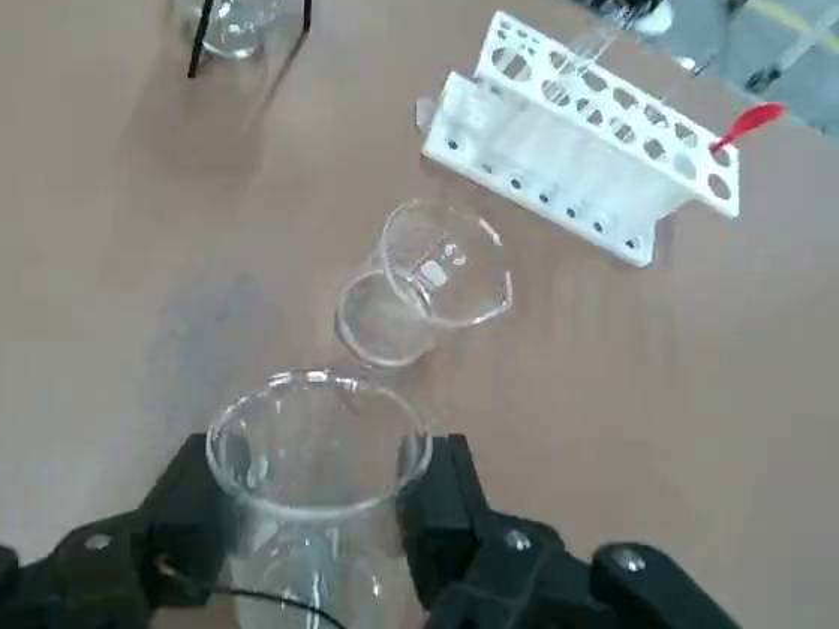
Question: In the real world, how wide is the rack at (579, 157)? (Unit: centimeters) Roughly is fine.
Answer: 12 centimeters.

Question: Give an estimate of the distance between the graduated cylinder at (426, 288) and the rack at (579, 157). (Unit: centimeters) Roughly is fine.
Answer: 17 centimeters.

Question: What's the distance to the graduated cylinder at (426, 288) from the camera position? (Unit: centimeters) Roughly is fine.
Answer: 41 centimeters.

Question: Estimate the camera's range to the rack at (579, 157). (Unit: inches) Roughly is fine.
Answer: 18 inches.

